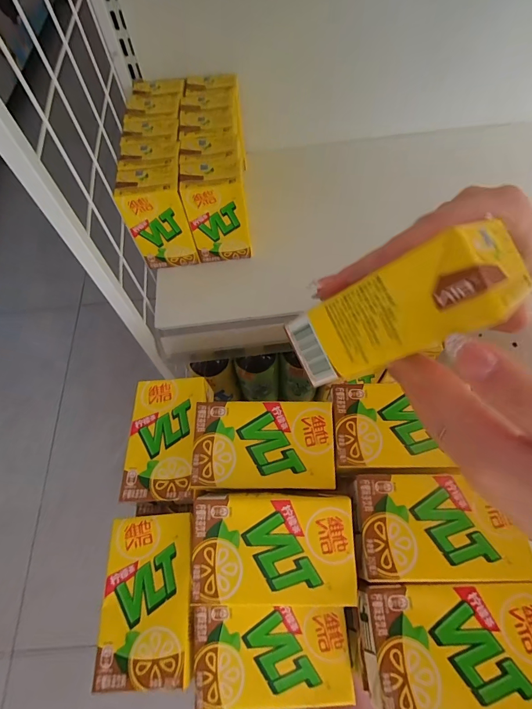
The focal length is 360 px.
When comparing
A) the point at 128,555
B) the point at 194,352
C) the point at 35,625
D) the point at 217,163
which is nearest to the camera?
the point at 128,555

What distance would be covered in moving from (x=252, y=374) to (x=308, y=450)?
1.005 feet

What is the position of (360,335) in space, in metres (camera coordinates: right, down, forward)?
(0.047, -0.009, 0.179)

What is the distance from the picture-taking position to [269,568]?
0.232 metres

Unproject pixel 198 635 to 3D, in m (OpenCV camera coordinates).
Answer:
(-0.046, 0.193, 0.245)

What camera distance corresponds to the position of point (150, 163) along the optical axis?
375 mm

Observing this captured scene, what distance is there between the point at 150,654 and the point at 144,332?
27.3 centimetres

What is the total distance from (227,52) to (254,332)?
360mm

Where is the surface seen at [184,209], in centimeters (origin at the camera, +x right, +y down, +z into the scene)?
(-8.5, -15.2, 37.7)

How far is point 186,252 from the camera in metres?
0.429

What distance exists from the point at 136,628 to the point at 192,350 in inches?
10.23

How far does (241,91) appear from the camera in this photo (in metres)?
0.504

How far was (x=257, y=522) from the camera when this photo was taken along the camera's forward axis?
9.41 inches

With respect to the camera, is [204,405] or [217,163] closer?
[204,405]

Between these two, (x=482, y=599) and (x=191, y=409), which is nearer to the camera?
(x=482, y=599)

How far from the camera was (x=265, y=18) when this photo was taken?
40.2cm

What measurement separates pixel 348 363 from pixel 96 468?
811mm

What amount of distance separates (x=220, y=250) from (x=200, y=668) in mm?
387

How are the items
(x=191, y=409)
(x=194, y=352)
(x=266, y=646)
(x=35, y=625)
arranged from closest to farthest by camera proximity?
(x=266, y=646), (x=191, y=409), (x=194, y=352), (x=35, y=625)

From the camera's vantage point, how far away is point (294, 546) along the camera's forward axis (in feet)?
0.771

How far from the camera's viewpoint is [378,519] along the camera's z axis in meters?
0.239

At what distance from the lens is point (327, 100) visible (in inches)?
19.77
